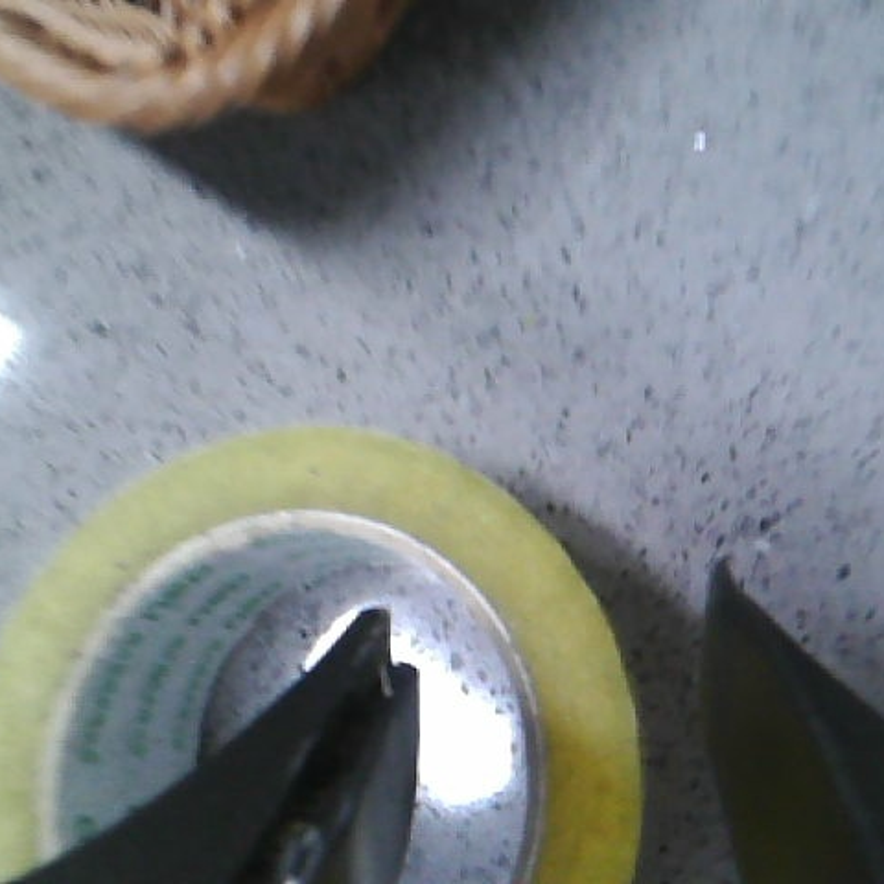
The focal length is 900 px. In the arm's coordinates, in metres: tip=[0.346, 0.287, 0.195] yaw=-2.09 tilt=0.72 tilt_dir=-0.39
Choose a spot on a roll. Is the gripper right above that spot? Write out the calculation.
Roll: pixel (579, 700)
Where the gripper would land: (579, 685)
Error right in the picture ≈ 0.000 m
Error up in the picture ≈ -0.002 m
Picture right, in the arm's axes = (cos(yaw), sin(yaw)) = (cos(-2.09), sin(-2.09)) = (-0.496, -0.868)
Picture up, in the arm's axes = (-sin(yaw), cos(yaw)) = (0.868, -0.496)
Move = error right × picture right + error up × picture up = 0.000 × (-0.496, -0.868) + (-0.002) × (0.868, -0.496) = (-0.002, 0.001) m
Goal = tip + move = (0.346, 0.287) + (-0.002, 0.001) = (0.344, 0.288) m
Distance to move = √((-0.002)² + 0.001²) = 0.002 m
Lined up (within 0.02 m)? 0.002 < 0.02, so yes
